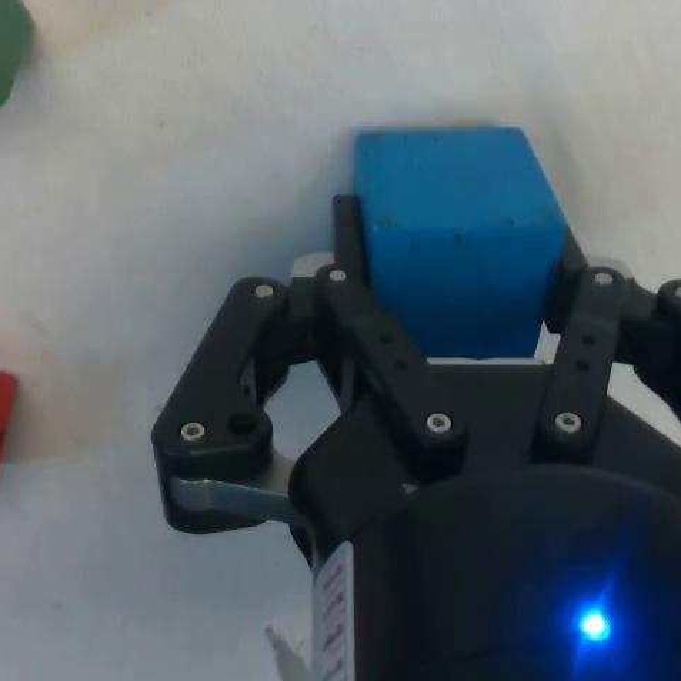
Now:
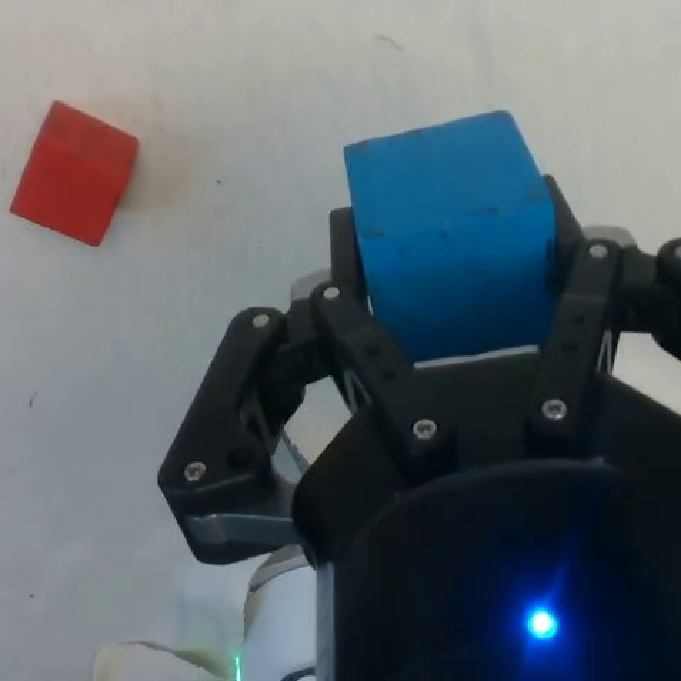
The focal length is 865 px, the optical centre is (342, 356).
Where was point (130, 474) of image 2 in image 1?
out of view
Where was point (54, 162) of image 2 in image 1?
out of view
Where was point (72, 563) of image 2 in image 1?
out of view
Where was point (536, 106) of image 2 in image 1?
[657, 235]
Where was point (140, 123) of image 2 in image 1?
[12, 353]
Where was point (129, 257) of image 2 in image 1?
[42, 514]
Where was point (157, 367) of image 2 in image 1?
[118, 623]
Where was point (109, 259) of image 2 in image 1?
[13, 520]
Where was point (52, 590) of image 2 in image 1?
out of view
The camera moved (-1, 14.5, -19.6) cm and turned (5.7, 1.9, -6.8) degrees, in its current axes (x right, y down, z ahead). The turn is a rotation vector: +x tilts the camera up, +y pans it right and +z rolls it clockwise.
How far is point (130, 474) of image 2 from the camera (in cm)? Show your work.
Match in image 1: out of view, so can't triangulate
Depth by eye ≈ 65.0 cm
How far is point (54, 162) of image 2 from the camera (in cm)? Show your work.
Match in image 1: out of view, so can't triangulate
Depth by eye ≈ 44.8 cm
